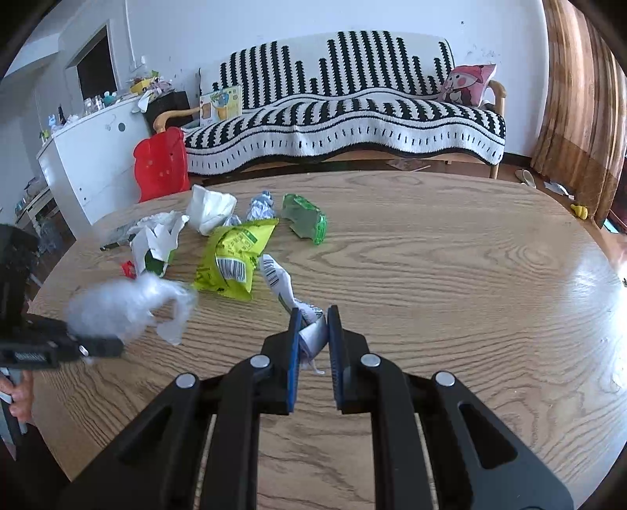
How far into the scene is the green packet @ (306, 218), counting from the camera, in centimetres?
Approximately 25.1 centimetres.
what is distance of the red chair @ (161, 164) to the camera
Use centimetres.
It's 86.6 centimetres away.
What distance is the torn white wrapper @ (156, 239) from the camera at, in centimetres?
The depth is 24.1 centimetres.
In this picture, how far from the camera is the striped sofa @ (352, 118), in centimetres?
About 77.6 centimetres.
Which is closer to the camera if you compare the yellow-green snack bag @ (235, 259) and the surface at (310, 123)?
It's the yellow-green snack bag @ (235, 259).
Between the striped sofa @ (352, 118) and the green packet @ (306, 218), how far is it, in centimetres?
Around 71.9 centimetres, point to point.
